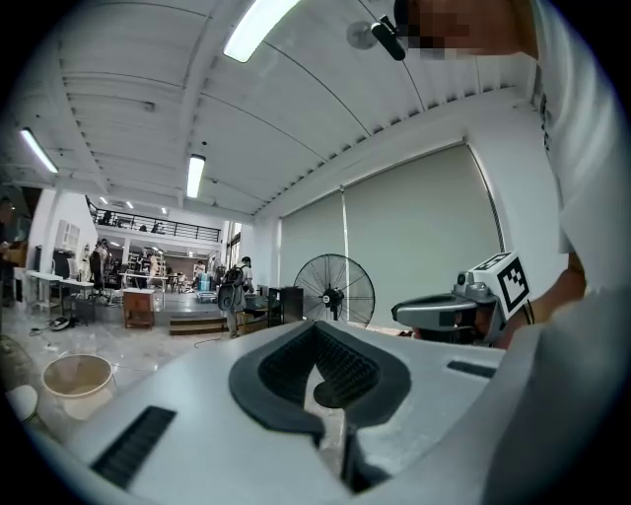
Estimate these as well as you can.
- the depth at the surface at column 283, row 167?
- approximately 223.1 centimetres
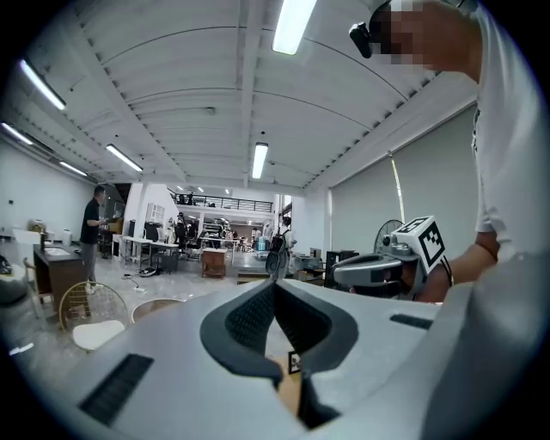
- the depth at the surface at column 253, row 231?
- approximately 601.0 centimetres
